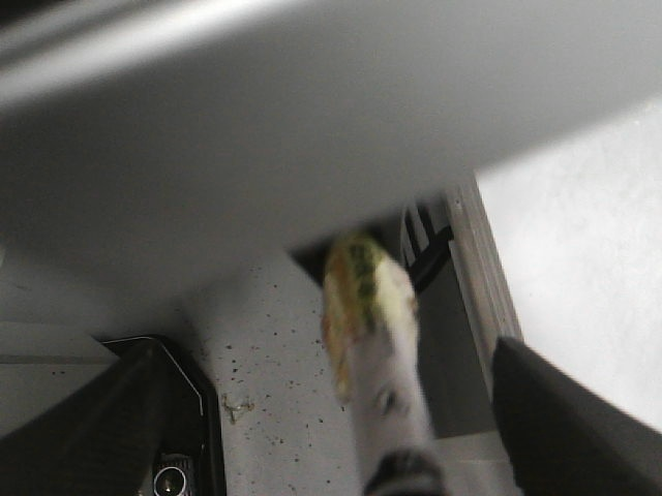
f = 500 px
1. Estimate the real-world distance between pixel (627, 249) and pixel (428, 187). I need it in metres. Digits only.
0.181
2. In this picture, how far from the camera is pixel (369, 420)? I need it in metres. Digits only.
0.094
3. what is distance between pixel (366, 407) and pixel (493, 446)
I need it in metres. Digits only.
0.300
